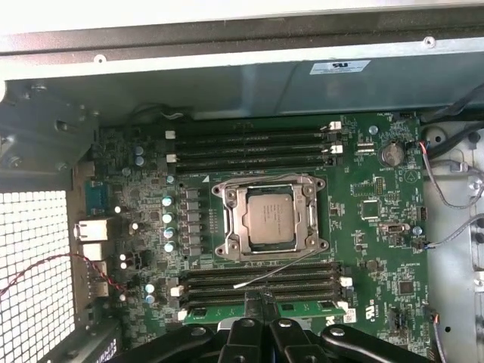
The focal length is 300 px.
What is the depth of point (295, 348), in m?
0.09
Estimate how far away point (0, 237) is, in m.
0.17
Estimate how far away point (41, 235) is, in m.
0.20
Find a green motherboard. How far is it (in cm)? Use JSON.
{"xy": [178, 179], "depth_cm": 27.2}
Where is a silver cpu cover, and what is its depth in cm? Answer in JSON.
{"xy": [269, 211], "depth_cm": 26.4}
